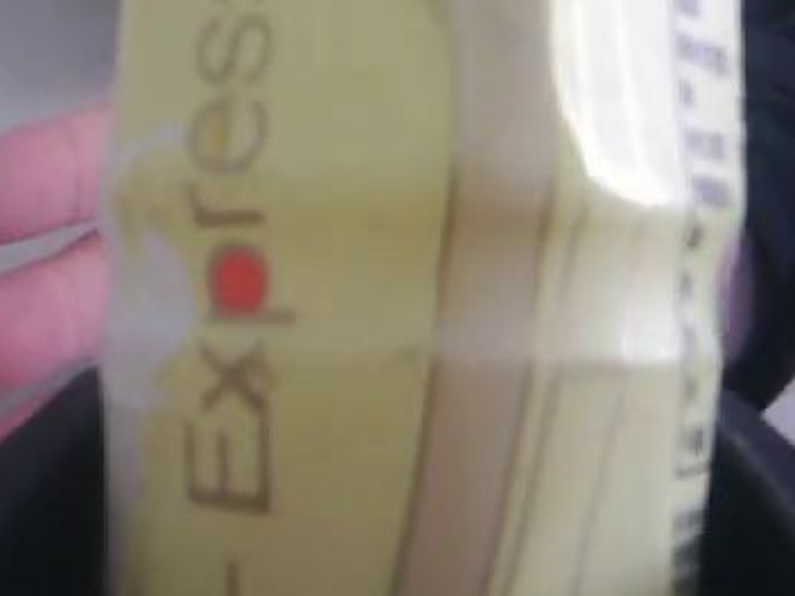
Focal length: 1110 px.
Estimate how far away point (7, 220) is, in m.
0.205
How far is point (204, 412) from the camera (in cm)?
8.5
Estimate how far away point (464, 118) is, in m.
0.082
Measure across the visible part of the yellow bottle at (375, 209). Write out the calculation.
Real size ≈ 5.4 cm
Edges: (107, 209), (741, 209)
Apparent size = 741 − 107 = 634 px
